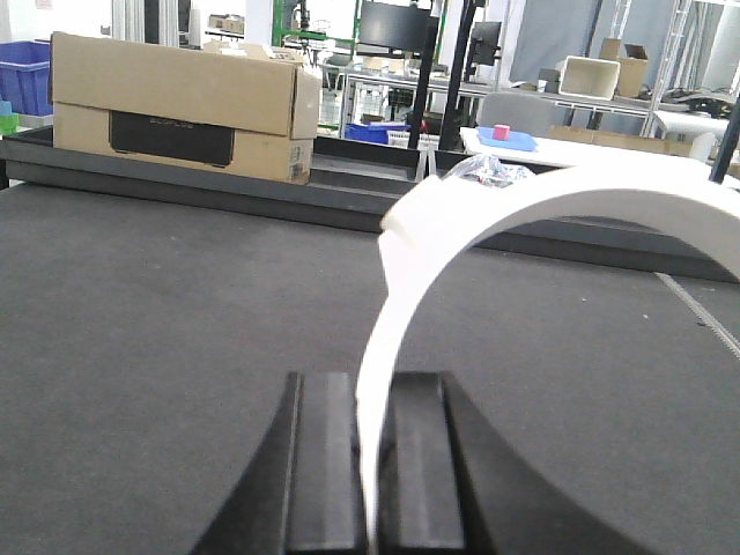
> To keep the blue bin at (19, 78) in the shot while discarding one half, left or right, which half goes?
Right.
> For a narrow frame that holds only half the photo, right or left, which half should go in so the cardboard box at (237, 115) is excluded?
Right.
